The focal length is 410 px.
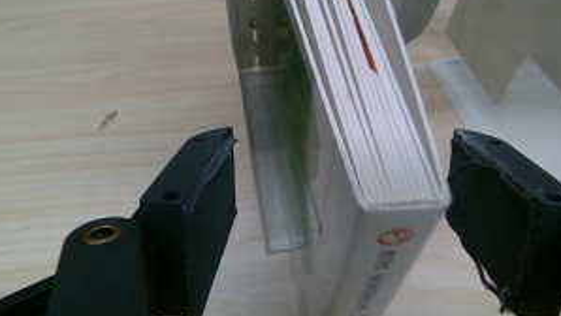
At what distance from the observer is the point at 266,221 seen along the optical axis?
0.21m

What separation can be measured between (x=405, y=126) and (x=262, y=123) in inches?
7.04

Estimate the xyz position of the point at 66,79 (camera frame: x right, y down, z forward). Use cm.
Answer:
(-14.0, -5.2, 27.6)

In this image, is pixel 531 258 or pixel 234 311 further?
pixel 234 311

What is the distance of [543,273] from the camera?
7.1 cm

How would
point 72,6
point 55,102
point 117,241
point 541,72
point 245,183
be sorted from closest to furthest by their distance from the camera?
point 117,241 < point 245,183 < point 55,102 < point 541,72 < point 72,6

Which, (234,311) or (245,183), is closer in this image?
(234,311)

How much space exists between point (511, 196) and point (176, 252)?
6.3 cm

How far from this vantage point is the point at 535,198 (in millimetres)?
69

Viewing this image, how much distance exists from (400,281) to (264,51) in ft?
0.67

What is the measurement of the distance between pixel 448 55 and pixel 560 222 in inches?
10.29

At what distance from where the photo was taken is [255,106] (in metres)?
0.26

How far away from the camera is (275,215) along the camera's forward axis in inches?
8.33

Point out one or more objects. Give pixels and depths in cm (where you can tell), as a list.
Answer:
- clear divider (273, 158)
- white book (362, 158): 7.2 cm

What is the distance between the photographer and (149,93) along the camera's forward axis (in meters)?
0.27

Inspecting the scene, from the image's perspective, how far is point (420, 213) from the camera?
0.07 metres

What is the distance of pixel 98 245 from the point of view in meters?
0.07

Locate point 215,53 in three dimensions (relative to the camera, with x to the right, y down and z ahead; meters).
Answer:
(-0.046, -0.076, 0.296)
